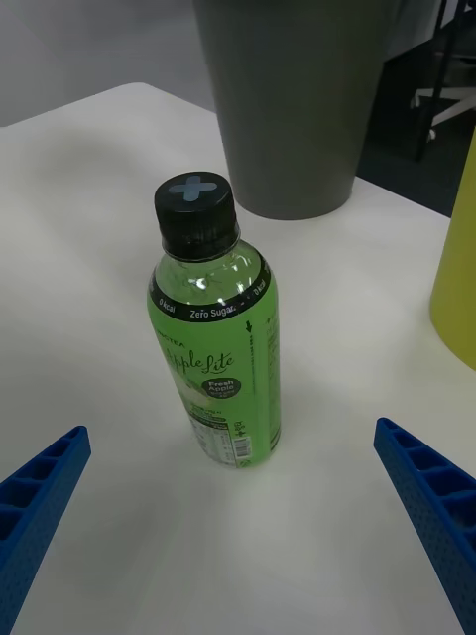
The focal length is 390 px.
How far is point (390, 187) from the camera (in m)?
1.783
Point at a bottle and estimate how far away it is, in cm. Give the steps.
Position in the image: (216, 337)
Edges: (151, 320), (278, 319)
Span in pixels = √((278 − 151)² + (320 − 319)²) = 127 px
Actual span ≈ 5.9 cm
Depth = focal length × actual span ÷ span in pixels = 390 × 5.9 ÷ 127 = 18.1 cm
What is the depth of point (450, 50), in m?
1.480
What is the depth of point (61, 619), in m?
0.229
